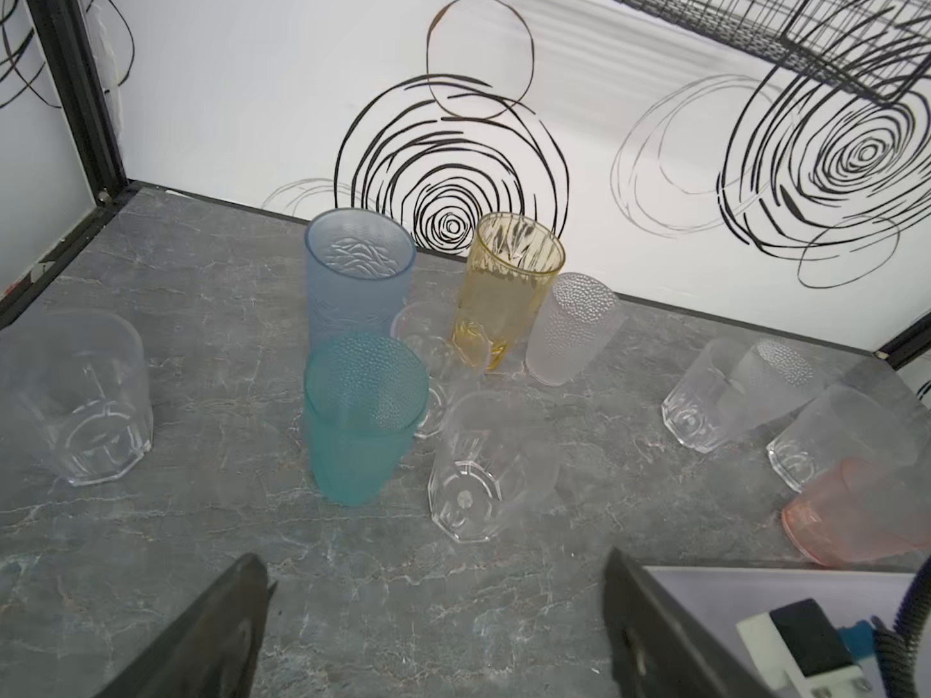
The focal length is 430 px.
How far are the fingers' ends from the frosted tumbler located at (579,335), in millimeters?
343 mm.
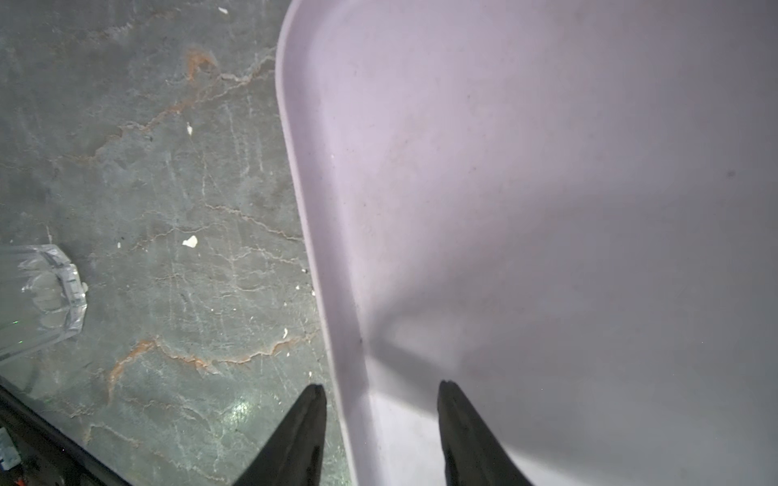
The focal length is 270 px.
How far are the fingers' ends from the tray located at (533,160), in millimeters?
89 mm.
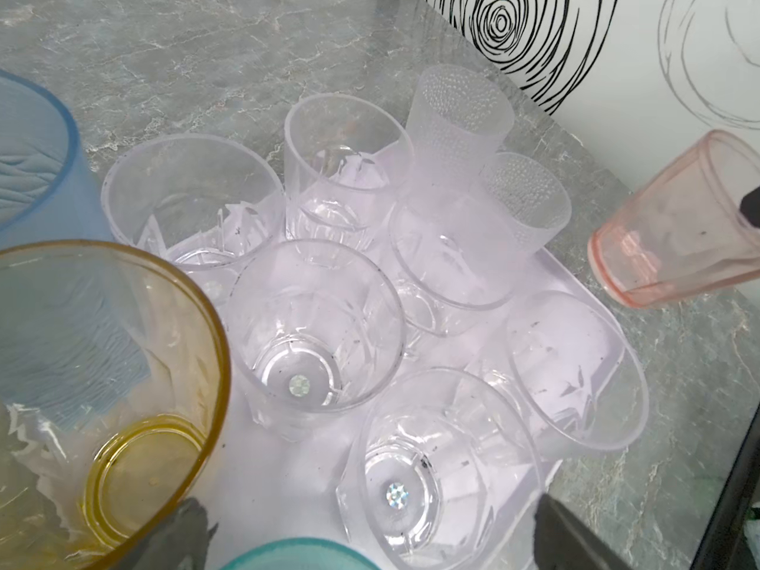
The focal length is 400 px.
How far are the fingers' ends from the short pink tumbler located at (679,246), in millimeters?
220 mm.
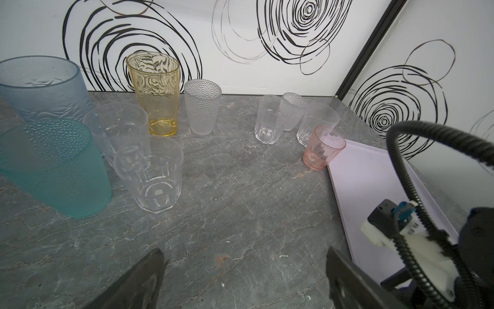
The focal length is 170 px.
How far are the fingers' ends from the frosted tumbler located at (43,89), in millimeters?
290 mm.
